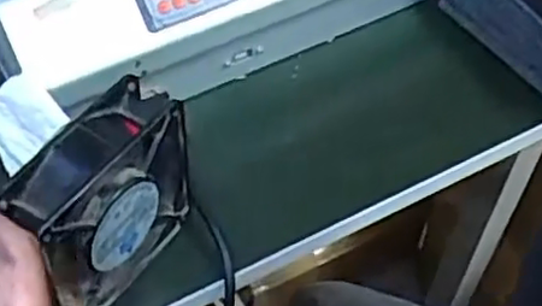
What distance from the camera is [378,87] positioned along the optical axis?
2.126 ft

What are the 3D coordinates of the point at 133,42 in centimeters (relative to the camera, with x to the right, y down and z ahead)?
(-9.1, -7.3, 51.6)

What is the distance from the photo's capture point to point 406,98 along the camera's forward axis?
2.097 ft

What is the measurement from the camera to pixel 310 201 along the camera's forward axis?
58.5cm

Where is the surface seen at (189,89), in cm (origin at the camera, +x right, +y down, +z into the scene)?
(-6.2, -4.8, 59.5)

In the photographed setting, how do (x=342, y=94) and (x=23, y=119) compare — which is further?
(x=342, y=94)

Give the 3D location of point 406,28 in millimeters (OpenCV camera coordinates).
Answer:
(111, -103, 671)

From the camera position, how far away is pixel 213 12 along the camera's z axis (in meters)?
0.533

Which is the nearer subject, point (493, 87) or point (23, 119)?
point (23, 119)

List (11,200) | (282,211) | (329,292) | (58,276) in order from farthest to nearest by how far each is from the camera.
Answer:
1. (329,292)
2. (282,211)
3. (58,276)
4. (11,200)

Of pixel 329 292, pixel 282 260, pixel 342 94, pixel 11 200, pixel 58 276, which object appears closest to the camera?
pixel 11 200

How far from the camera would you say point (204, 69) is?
0.583m

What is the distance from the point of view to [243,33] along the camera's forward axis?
559mm

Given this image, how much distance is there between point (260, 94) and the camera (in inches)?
24.53

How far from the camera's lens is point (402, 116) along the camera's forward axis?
0.624 meters

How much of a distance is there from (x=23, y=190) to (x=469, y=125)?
0.338 m

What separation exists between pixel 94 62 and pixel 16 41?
0.051 metres

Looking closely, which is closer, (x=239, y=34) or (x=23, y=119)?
(x=23, y=119)

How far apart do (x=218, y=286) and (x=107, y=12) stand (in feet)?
0.634

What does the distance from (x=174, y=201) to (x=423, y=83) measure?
0.247m

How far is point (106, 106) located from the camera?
0.447m

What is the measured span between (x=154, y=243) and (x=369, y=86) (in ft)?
0.765

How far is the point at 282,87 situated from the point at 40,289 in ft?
1.262
